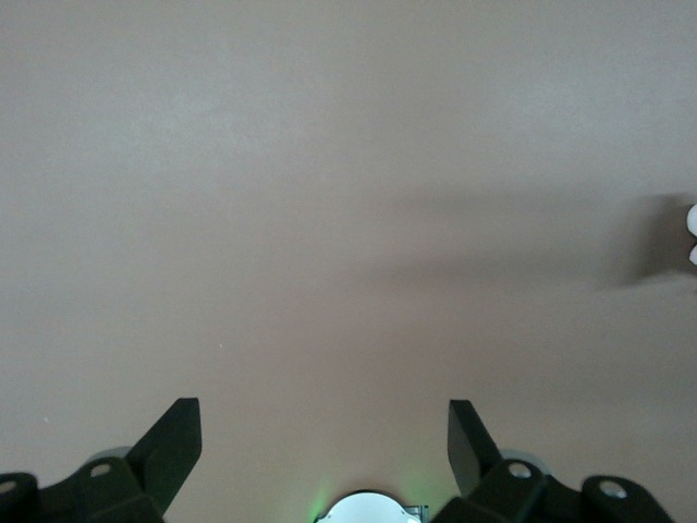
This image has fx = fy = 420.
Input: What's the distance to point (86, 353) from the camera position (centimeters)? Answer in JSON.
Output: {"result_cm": 64.1}
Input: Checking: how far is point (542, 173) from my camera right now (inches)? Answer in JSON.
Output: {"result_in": 23.1}
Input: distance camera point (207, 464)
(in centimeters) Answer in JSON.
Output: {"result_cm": 68.5}
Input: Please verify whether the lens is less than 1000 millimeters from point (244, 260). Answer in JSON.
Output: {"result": true}
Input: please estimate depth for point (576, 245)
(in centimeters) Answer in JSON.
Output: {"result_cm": 60.8}
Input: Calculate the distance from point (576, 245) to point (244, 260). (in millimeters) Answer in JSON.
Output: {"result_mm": 481}
